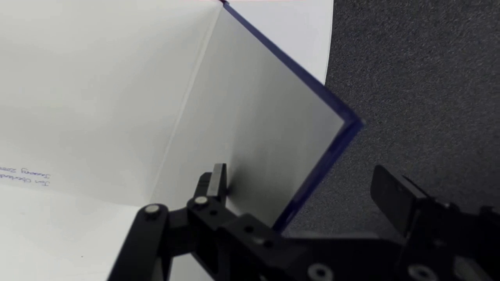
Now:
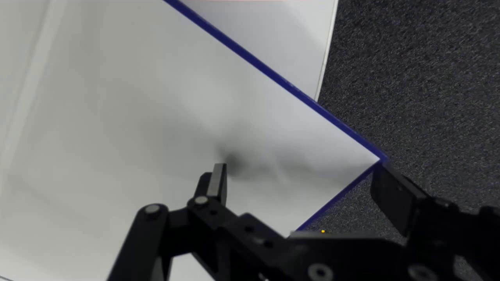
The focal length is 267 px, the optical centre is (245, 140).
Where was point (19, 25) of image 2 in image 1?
[185, 58]
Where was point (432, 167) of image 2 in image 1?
[375, 67]
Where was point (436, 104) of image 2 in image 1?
[368, 14]
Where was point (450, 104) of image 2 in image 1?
[379, 11]
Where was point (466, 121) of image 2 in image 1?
[392, 22]
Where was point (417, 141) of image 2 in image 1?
[360, 49]
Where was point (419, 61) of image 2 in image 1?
out of view
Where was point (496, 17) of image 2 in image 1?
out of view
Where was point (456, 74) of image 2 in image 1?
out of view
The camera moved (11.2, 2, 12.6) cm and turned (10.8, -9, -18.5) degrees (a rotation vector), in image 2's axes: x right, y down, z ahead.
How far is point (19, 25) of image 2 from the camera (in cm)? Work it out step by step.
Same point in image 1: (185, 58)
Lens distortion: small
With the camera's turn undone = (185, 58) rotated by (-10.8, 9, 18.5) degrees = (248, 104)
Disparity in x = 248 - 19 = 229 px
Pixels from centre = 248 - 245 = 3 px
Depth = (focal length * move right - pixels from centre * move ahead) / disparity = (267 * 11.2 - 3 * 12.6) / 229 = (2990.4 - 37.8) / 229 = 2952.6 / 229 = 12.9 cm
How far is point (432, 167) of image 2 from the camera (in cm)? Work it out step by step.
Same point in image 1: (375, 67)
Lens distortion: small
With the camera's turn undone = (375, 67) rotated by (-10.8, 9, 18.5) degrees = (438, 169)
Disparity in x = 438 - 432 = 6 px, too small to triangulate
Depth by eye: about 94.0 cm
